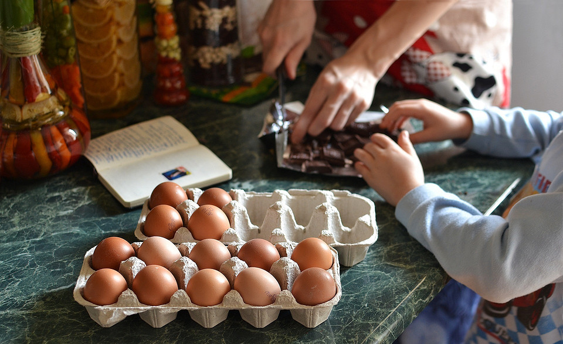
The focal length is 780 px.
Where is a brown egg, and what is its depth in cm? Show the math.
Location: (257, 286)
Edge pixels: (236, 277), (277, 295)
Size in the image = sqrt((277 - 236)^2 + (295 - 277)^2) = 45 px
Real size ≈ 4.2 cm
Depth = focal length * real size / size in the image = 780 * 4.2 / 45 = 72.8 cm
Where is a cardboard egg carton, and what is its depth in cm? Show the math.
Location: (216, 311)
Edge pixels: (73, 295), (341, 292)
Size in the image = sqrt((341 - 73)^2 + (295 - 292)^2) = 268 px
Real size ≈ 25.3 cm
Depth = focal length * real size / size in the image = 780 * 25.3 / 268 = 73.6 cm
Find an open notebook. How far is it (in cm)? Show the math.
Location: (152, 159)
Edge pixels: (89, 159), (221, 160)
Size in the image = sqrt((221 - 89)^2 + (160 - 159)^2) = 132 px
Real size ≈ 16.7 cm
Depth = focal length * real size / size in the image = 780 * 16.7 / 132 = 98.7 cm
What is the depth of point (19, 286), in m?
0.789
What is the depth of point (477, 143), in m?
1.032
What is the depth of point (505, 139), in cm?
102.3
